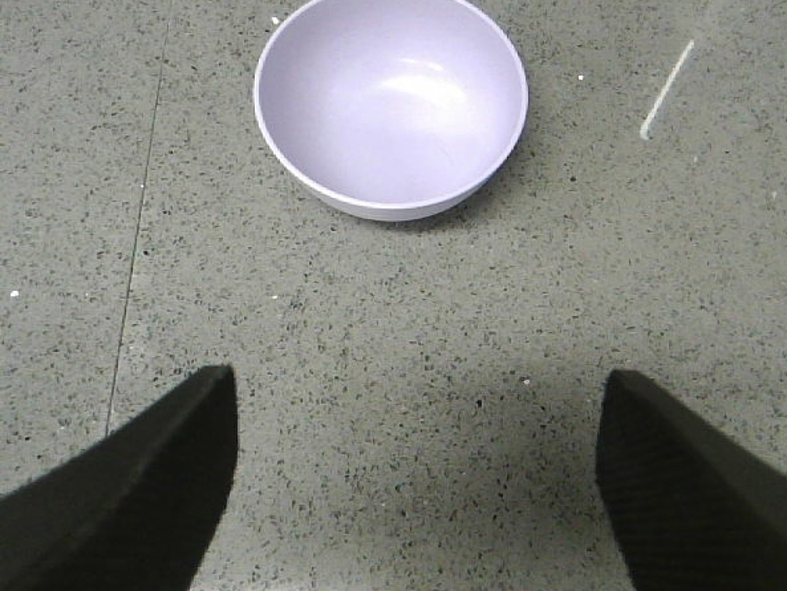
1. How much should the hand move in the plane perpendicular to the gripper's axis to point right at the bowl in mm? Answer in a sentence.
I'd say 16 mm to the left and 22 mm up.
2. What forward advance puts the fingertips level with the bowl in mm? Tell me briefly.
281 mm or so.
